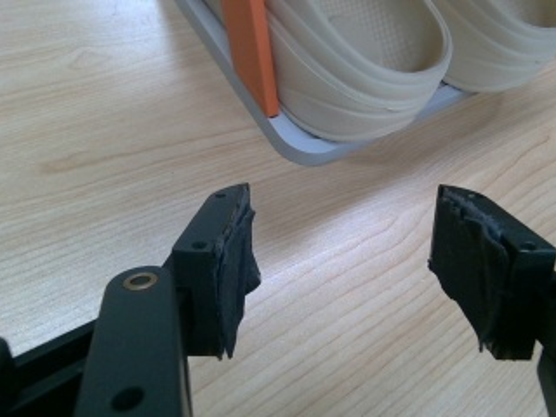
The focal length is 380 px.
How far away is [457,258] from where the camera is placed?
8.8 centimetres

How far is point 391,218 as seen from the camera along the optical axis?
204 mm

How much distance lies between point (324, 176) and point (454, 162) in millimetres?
91

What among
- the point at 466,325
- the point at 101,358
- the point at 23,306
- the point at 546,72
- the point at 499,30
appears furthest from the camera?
the point at 546,72

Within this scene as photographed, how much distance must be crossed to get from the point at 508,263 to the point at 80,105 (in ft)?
0.658

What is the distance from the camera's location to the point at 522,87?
11.11 inches

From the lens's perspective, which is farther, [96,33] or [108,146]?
[96,33]

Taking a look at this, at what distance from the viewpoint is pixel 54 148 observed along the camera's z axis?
0.183m

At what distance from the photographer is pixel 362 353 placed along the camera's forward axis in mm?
169

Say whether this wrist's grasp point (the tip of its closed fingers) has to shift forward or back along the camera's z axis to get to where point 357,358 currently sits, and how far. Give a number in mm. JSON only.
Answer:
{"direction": "forward", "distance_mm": 57}

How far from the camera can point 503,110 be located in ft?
0.867

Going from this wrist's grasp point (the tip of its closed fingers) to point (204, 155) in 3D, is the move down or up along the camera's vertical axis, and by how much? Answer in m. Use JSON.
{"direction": "up", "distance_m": 0.029}

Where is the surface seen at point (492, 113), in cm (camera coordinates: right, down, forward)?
(15.5, -6.8, 26.0)

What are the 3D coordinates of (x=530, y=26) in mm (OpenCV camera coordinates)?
(143, -103, 202)

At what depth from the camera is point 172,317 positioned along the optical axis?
6.2cm

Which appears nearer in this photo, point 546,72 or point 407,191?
point 407,191

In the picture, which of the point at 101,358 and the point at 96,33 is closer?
the point at 101,358

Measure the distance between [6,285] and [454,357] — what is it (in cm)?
19.7

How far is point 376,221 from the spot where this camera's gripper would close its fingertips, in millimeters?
97

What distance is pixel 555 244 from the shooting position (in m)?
0.220

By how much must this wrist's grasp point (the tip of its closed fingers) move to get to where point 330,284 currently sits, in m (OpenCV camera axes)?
(0.008, 0.034, 0.070)

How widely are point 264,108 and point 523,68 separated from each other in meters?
0.163

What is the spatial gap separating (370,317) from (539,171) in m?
0.170

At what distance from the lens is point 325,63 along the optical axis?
0.168m

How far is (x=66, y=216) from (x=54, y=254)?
1.8 centimetres

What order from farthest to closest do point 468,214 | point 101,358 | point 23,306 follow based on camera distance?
1. point 23,306
2. point 468,214
3. point 101,358

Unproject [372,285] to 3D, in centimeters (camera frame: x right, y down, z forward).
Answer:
(4.7, 3.8, 18.4)
